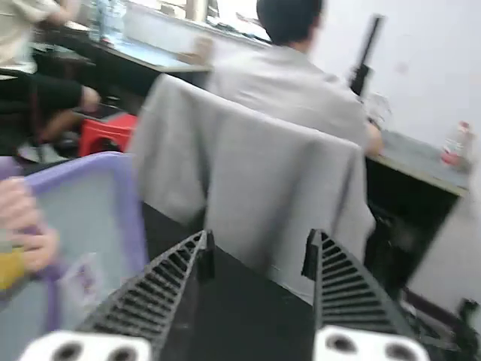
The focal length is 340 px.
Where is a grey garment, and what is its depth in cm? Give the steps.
Position in the image: (269, 180)
Opposite edges: (128, 149), (366, 235)
Size in pixels = sqrt((366 - 128)**2 + (235 - 149)**2) = 253 px
Actual size ~ 57.9 cm
Distance from the camera = focal length * actual size / size in pixels = 340 * 57.9 / 253 = 77.8 cm
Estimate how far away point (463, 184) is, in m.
1.411
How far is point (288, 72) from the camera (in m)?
0.829
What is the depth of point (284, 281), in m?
0.737
